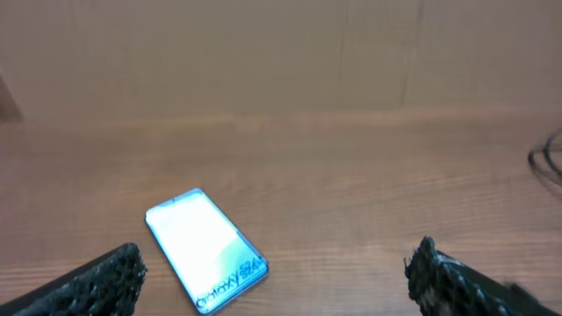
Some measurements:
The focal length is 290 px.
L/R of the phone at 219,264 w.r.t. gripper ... left
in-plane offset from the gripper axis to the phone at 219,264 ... 2.4 in to the left / 5.7 in down
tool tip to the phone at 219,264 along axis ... 5.2 in
